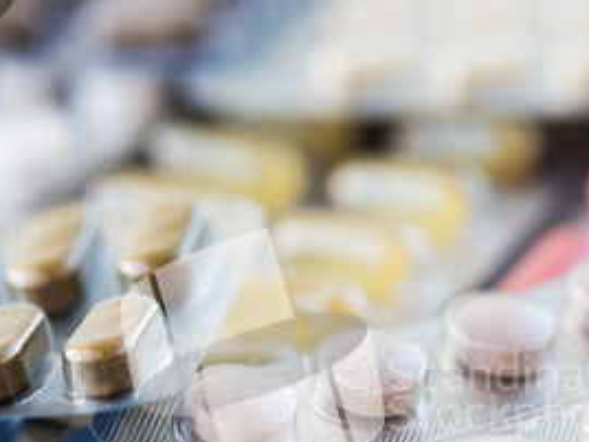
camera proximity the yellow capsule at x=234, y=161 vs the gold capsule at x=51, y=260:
gold capsule
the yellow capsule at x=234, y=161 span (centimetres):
2
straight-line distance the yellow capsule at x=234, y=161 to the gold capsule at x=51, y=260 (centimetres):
5
